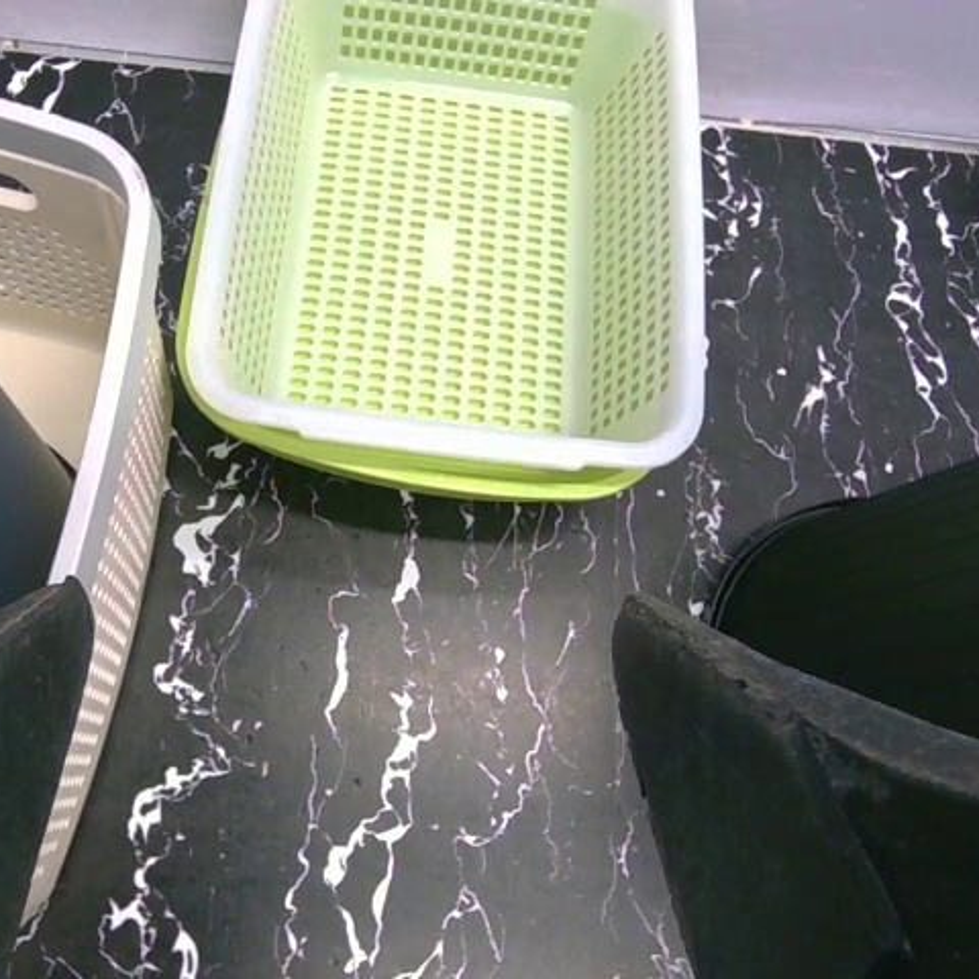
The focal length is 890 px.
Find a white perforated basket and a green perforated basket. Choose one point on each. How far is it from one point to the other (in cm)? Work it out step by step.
White perforated basket: pixel (35, 255), depth ≈ 46.8 cm
Green perforated basket: pixel (443, 311), depth ≈ 56.5 cm
Difference in the image plane ≈ 22.7 cm
Depth difference = 56.5 − 46.8 = 9.7 cm
Total distance = √(difference in the image plane² + depth difference²) = √(22.7² + 9.7²) = 24.7 cm
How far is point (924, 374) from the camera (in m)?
0.59
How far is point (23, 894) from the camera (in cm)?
12.2
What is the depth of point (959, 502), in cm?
35.0
